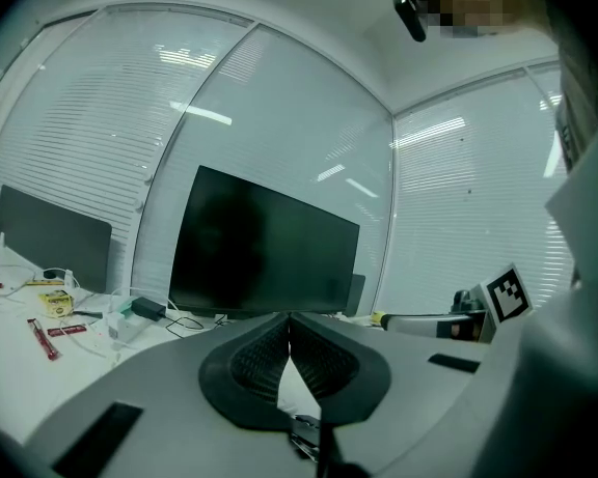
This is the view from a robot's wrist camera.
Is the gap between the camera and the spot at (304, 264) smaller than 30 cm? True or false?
False.
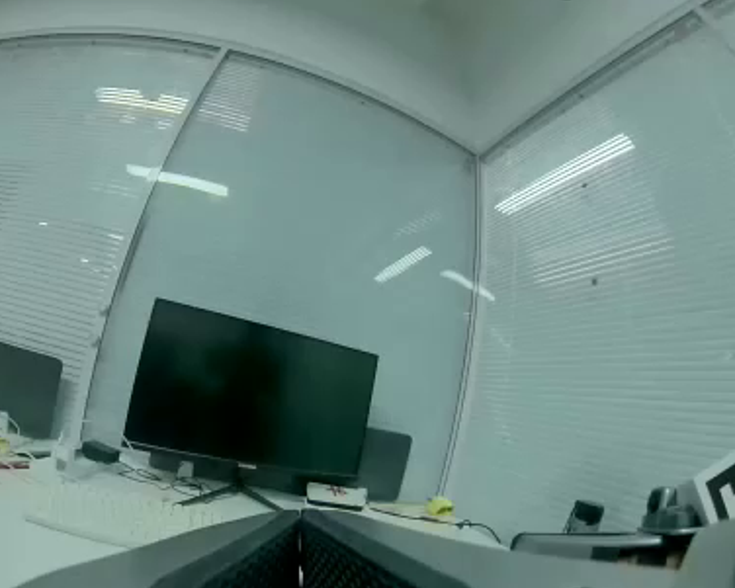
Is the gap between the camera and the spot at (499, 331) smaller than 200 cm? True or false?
True.
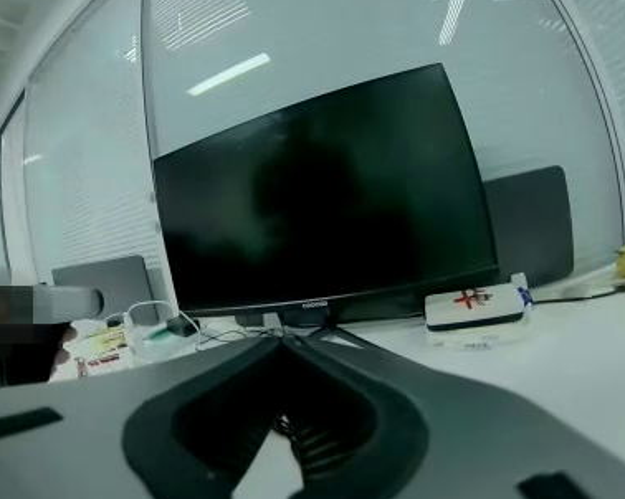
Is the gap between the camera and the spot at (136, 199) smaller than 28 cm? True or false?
False.
